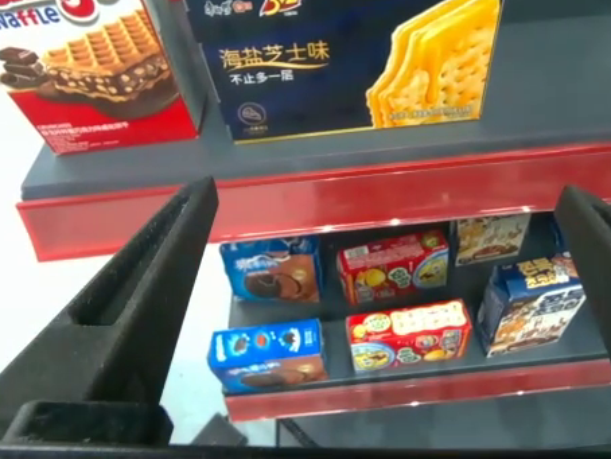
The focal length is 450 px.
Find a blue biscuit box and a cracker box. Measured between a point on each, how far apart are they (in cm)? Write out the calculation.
Blue biscuit box: pixel (263, 357), depth ≈ 49.4 cm
Cracker box: pixel (412, 335), depth ≈ 52.3 cm
Offset across the image ≈ 17.1 cm
Depth offset = 52.3 - 49.4 = 2.9 cm
Distance = √(offset across the image² + depth offset²) = √(17.1² + 2.9²) = 17.3 cm
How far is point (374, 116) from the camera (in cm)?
26.0
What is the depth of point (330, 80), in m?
0.24
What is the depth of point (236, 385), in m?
0.53
